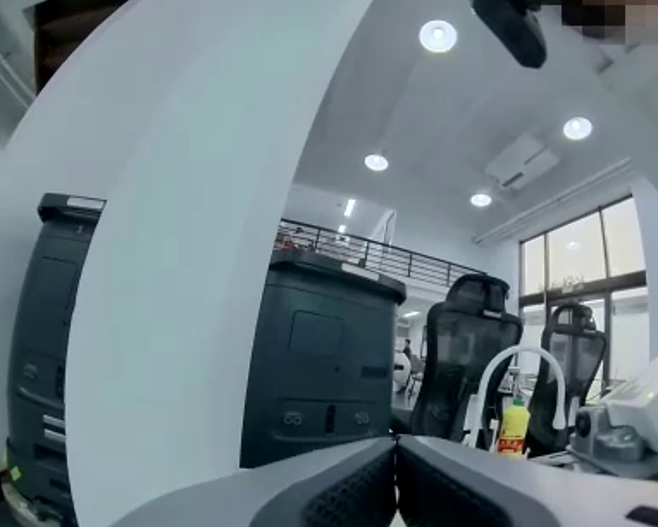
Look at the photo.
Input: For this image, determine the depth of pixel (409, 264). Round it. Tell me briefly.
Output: 655 centimetres, roughly.
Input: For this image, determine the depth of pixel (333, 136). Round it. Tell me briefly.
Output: 576 centimetres, roughly.
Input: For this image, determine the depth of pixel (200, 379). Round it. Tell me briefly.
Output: 28 centimetres, roughly.
